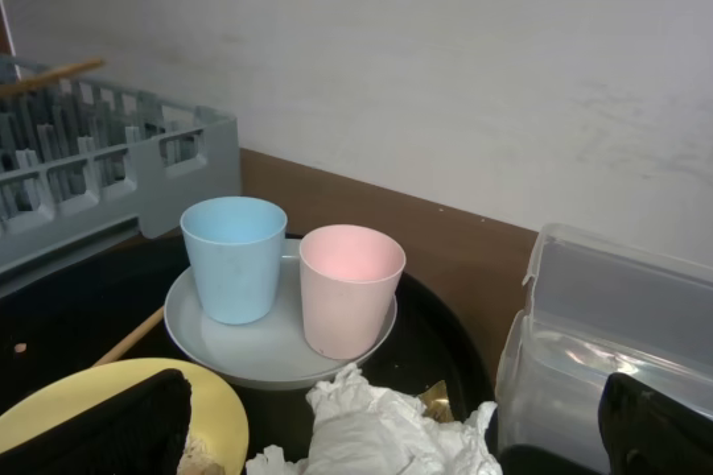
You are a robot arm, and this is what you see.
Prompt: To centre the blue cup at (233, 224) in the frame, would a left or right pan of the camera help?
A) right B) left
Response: B) left

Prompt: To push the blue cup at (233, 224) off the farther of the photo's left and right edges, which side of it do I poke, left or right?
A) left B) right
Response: A) left

